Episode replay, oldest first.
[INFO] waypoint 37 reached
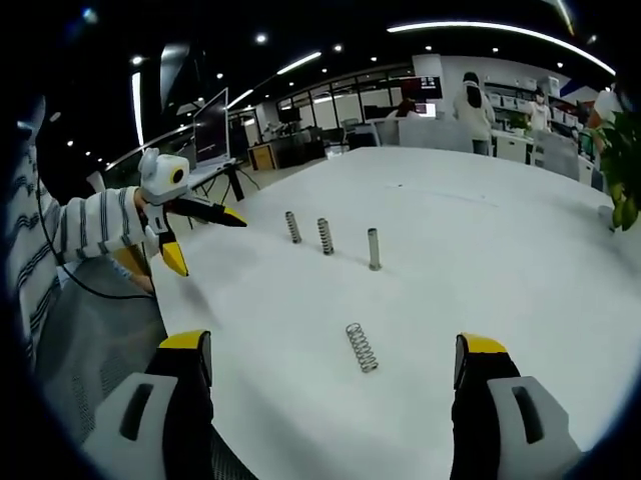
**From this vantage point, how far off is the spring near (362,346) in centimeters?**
19 centimeters.

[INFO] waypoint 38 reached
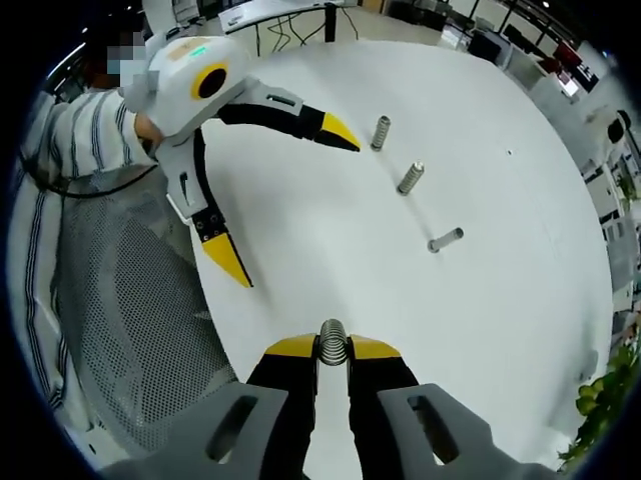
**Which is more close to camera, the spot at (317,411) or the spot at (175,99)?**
The spot at (175,99).

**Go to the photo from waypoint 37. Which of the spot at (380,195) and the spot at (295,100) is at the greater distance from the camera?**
The spot at (295,100).

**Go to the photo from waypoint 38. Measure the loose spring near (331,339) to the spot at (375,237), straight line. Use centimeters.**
15 centimeters.

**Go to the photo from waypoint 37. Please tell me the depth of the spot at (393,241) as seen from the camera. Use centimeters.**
33 centimeters.

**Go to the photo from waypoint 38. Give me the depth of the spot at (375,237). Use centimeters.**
24 centimeters.

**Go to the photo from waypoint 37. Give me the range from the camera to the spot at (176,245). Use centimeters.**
22 centimeters.

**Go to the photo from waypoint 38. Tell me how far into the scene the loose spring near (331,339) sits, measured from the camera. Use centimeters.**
12 centimeters.

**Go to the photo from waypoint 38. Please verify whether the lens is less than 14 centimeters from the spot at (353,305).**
No.

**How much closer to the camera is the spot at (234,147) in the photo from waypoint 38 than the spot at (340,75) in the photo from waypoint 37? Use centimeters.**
416 centimeters.

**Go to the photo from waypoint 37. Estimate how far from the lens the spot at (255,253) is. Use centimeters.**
37 centimeters.

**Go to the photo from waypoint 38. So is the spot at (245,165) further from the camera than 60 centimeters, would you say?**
No.

